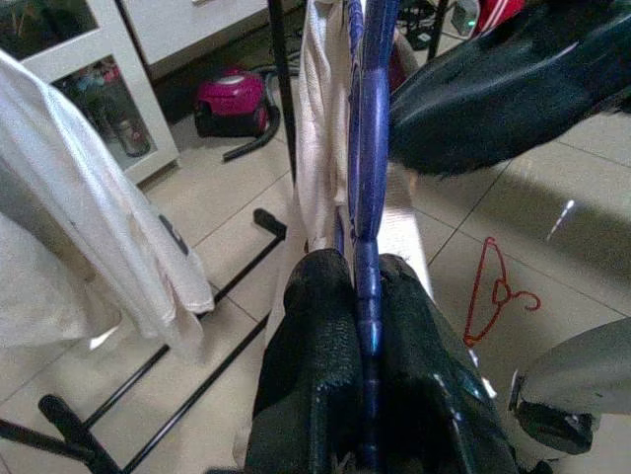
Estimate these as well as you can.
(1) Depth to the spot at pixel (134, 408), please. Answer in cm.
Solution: 87.5 centimeters or so.
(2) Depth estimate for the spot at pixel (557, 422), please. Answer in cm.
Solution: About 47.8 centimeters.
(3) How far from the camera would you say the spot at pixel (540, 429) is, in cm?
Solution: 50.0 centimeters from the camera.
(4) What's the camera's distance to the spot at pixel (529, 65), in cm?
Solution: Maybe 9.7 centimeters.
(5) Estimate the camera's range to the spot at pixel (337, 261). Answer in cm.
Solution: 8.0 centimeters from the camera.
